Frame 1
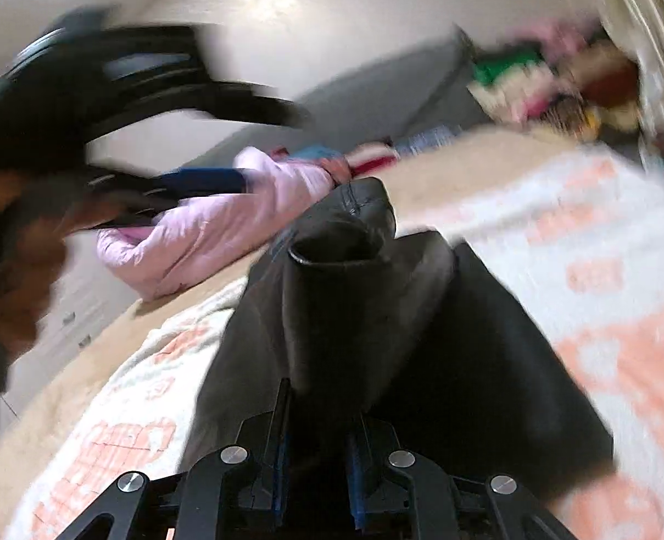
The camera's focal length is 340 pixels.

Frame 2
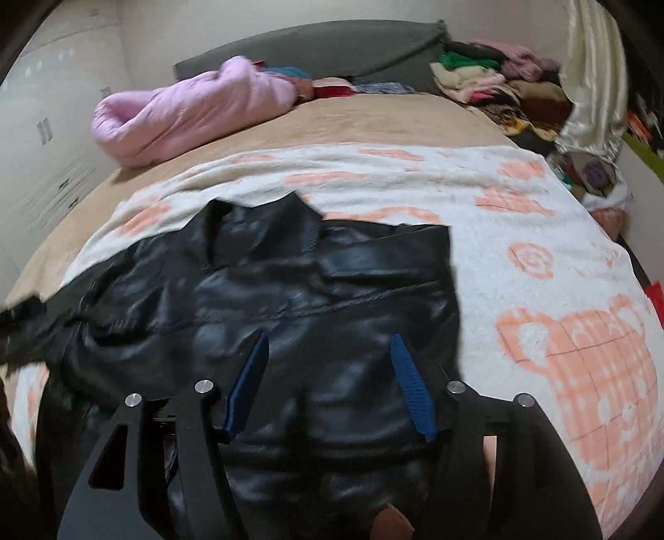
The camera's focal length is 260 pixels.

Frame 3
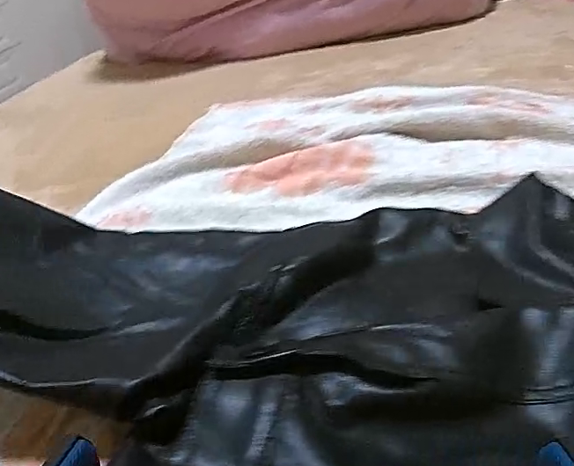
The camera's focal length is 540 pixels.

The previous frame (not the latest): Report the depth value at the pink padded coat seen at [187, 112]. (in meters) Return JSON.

{"estimate_m": 0.664}

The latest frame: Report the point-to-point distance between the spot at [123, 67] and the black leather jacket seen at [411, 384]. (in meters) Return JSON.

{"estimate_m": 1.120}

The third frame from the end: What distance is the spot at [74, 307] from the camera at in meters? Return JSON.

{"estimate_m": 1.904}

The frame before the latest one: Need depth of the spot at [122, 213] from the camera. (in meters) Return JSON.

{"estimate_m": 0.404}

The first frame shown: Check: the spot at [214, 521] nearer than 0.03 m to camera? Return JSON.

{"estimate": false}

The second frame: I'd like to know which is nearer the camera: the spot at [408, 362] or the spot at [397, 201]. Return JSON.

{"estimate": "spot at [408, 362]"}

